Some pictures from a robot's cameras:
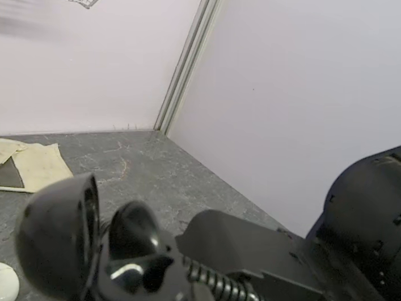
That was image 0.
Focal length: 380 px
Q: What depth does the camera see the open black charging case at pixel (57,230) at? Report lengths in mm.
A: 80
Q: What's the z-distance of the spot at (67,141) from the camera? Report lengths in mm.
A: 709
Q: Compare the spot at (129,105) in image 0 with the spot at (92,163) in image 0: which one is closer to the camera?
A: spot at (92,163) in image 0
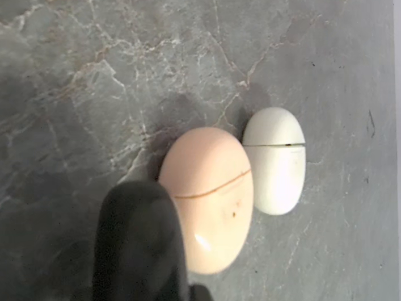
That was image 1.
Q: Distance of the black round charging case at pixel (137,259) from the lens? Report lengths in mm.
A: 80
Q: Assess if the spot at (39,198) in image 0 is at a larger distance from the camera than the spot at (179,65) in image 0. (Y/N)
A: N
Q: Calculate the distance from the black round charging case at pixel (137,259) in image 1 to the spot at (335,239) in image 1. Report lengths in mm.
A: 315
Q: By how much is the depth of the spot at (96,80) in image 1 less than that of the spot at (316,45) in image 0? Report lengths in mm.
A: 700
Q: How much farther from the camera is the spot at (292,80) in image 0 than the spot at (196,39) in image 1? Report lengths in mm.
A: 685
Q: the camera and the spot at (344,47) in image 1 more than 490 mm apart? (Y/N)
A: N
